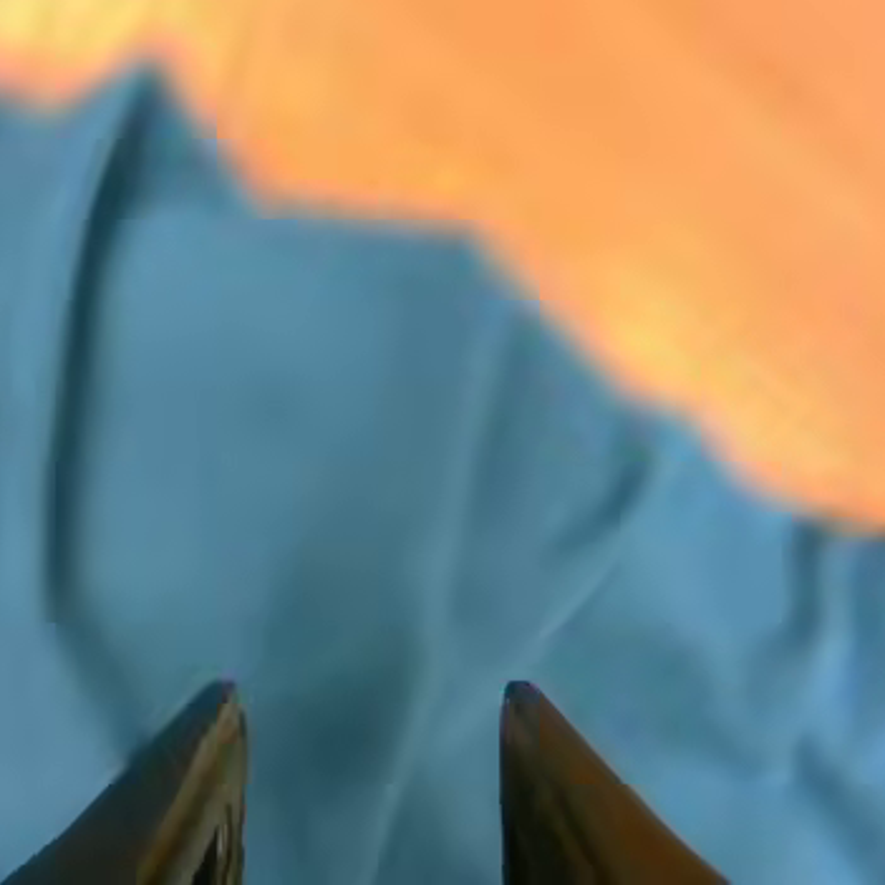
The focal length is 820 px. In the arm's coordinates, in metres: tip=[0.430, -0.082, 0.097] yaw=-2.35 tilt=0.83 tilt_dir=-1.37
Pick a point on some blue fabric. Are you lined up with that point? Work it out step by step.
Blue fabric: pixel (61, 439)
Where the gripper would land, going straight down: (124, 660)
Gap right in the image ≈ -0.018 m
Gap up in the image ≈ 0.050 m
Image right, in the arm's axes = (cos(yaw), sin(yaw)) = (cos(-2.35), sin(-2.35)) = (-0.703, -0.711)
Image up, in the arm's axes = (-sin(yaw), cos(yaw)) = (0.711, -0.703)
Move = gap right · image right + gap up · image up = -0.018 · (-0.703, -0.711) + 0.050 · (0.711, -0.703) = (0.048, -0.022) m
Target = tip + move = (0.430, -0.082) + (0.048, -0.022) = (0.478, -0.104) m
Length of the move = √(0.048² + (-0.022)²) = 0.053 m
Lined up (within 0.02 m)? 0.053 ≥ 0.02, so no
